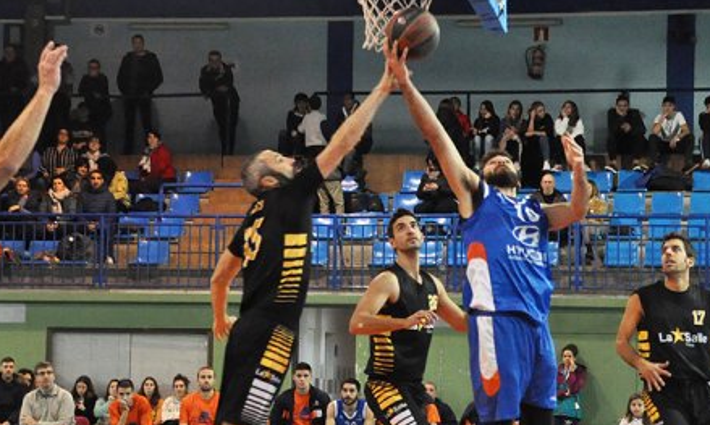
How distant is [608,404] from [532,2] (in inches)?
410

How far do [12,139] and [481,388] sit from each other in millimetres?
3493

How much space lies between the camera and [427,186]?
23264 mm

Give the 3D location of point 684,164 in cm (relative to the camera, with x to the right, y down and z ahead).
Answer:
(584, -86, 2514)

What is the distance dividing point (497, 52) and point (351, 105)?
4.59m

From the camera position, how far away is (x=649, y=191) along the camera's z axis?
24049 mm

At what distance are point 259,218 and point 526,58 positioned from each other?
22.4 meters

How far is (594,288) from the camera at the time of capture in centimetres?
2225

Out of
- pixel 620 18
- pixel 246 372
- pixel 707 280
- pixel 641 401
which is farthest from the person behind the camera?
pixel 620 18

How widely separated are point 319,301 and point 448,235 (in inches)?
90.2

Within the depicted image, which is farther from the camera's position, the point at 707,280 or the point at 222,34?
the point at 222,34

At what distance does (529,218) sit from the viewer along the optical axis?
8.28 metres

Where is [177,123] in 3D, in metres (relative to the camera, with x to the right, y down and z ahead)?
(-3.79, -1.89, 30.76)

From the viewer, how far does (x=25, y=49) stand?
3075cm

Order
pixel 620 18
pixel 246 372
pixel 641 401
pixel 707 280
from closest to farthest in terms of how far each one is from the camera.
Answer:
pixel 246 372 → pixel 641 401 → pixel 707 280 → pixel 620 18

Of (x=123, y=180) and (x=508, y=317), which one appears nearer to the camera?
(x=508, y=317)

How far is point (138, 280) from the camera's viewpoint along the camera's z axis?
23.8 m

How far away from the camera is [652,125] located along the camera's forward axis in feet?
91.3

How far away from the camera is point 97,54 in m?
31.3

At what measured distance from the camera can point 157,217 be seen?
2380 centimetres

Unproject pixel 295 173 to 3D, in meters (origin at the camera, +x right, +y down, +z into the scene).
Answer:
(-0.34, -0.22, 8.12)

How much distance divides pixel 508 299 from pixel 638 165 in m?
17.8

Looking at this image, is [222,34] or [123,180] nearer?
[123,180]
